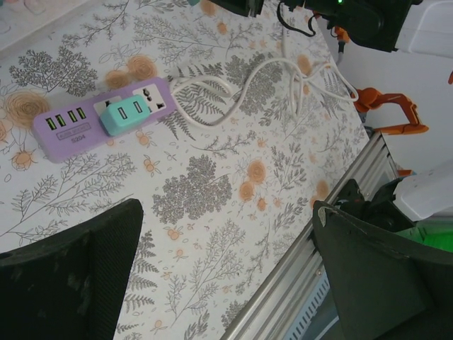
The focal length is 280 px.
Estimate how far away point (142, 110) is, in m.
0.29
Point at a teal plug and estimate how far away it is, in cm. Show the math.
Location: (126, 113)
Edges: (103, 125), (146, 103)
Span in the image = sqrt((146 - 103)^2 + (125 - 103)^2) = 48 px
Actual span ≈ 4.9 cm
Depth = focal length * actual span / span in the image = 280 * 4.9 / 48 = 28.6 cm
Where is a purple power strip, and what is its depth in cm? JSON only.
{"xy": [61, 142], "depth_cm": 28.1}
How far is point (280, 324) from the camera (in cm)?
46.2
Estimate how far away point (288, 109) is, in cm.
54.2
